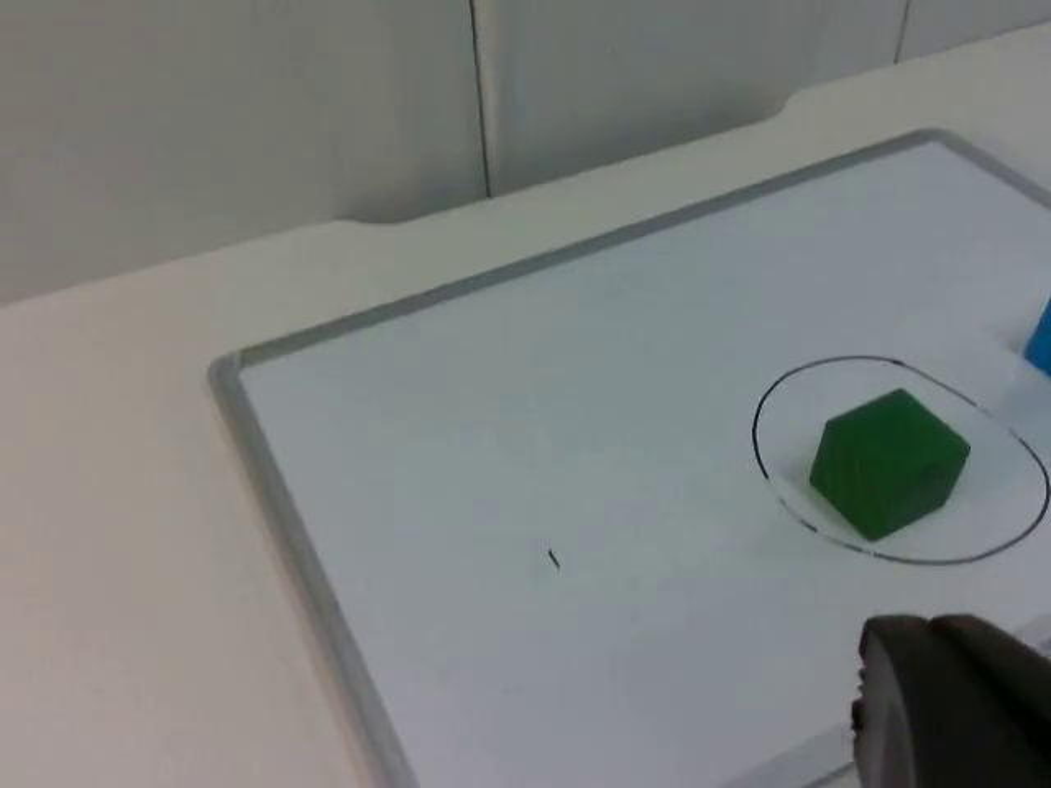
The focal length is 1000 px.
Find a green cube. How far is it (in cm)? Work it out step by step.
Position in the image: (887, 462)
Edges: (839, 511), (932, 414)
Size in the image = sqrt((932 - 839)^2 + (511 - 414)^2) = 134 px
Real size ≈ 6.6 cm
Depth = focal length * real size / size in the image = 1000 * 6.6 / 134 = 49.3 cm
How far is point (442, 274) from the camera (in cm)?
68.7
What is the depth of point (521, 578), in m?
0.498
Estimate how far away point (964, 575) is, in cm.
49.3
